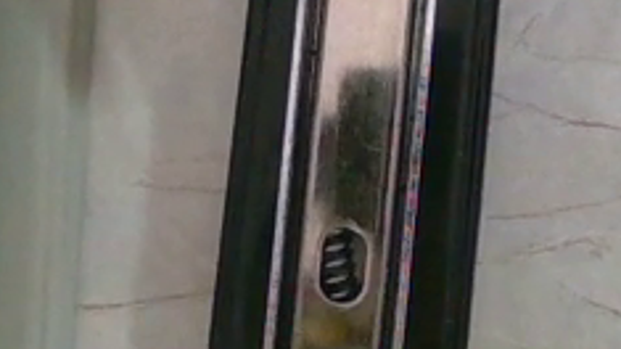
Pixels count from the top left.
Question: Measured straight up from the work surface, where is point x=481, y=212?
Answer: ~0.0 cm

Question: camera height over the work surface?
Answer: ~14.8 cm

